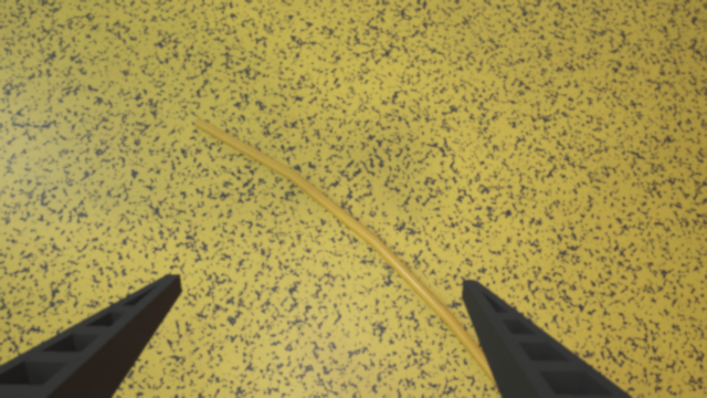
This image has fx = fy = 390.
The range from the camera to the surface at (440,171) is 18.9 centimeters.
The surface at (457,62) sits 20.4 centimeters from the camera.
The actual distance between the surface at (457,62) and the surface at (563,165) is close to 7.4 centimeters.
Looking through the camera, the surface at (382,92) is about 19.8 centimeters away.
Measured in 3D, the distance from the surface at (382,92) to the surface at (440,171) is 5.0 centimeters.
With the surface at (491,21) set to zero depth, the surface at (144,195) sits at -3.3 centimeters.
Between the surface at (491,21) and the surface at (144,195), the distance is 19.7 centimeters.
